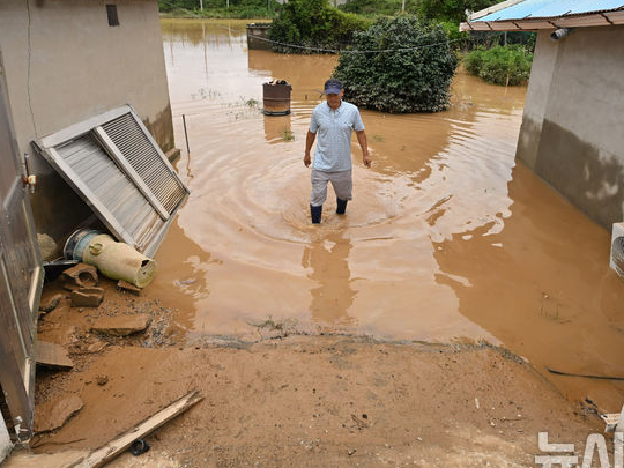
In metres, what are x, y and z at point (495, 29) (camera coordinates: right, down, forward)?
(2.90, -3.24, 7.46)

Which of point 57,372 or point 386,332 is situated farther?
point 386,332

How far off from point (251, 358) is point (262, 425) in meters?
0.86

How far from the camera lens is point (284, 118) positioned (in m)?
12.7

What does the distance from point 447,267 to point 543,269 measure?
1083 mm

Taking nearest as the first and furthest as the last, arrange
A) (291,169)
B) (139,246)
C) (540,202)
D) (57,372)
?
(57,372)
(139,246)
(540,202)
(291,169)

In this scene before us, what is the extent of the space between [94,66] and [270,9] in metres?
49.4

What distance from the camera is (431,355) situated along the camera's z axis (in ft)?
13.1

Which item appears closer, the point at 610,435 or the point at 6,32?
the point at 610,435

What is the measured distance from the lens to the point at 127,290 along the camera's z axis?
4.86 m

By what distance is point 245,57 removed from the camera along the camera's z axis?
25.9 metres

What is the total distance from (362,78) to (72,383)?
1189 centimetres

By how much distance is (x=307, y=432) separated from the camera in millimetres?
2988

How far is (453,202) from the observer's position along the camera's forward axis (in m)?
7.41

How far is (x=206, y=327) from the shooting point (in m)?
4.45

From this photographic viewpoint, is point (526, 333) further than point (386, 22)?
No

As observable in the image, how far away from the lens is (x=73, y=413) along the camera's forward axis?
3.24m

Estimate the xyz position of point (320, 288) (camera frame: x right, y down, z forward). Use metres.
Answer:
(0.09, 0.58, 5.15)

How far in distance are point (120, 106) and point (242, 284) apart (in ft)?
12.4

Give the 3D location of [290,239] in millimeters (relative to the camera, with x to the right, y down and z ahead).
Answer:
(-272, 71, 6138)

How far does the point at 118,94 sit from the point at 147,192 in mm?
1873

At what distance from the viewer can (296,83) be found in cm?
1895

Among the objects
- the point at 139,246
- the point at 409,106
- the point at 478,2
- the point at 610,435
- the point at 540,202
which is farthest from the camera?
the point at 478,2
